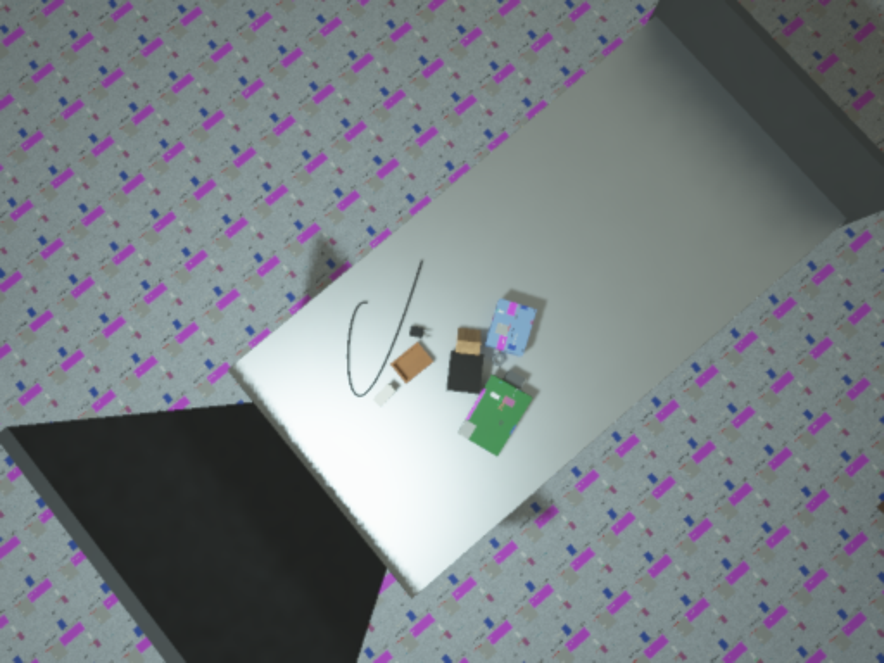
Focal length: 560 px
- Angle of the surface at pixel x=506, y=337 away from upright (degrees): 90 deg
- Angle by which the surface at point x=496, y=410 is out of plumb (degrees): 78 deg
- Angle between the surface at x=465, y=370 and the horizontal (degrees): 0 deg
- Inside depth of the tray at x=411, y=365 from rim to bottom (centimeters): 1.3 cm
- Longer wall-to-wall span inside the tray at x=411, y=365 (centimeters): 6.4 cm
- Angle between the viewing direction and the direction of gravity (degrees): 5 deg
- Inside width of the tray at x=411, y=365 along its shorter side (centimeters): 4.4 cm
